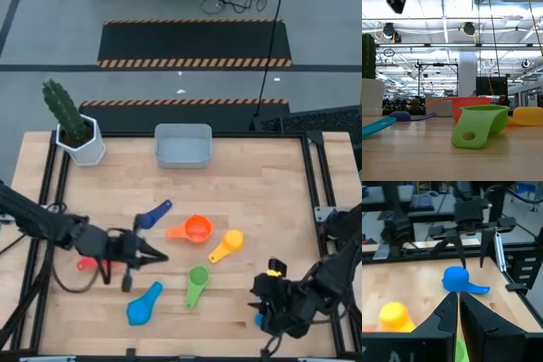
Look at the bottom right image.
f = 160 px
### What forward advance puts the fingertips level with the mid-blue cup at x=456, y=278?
about 32 cm

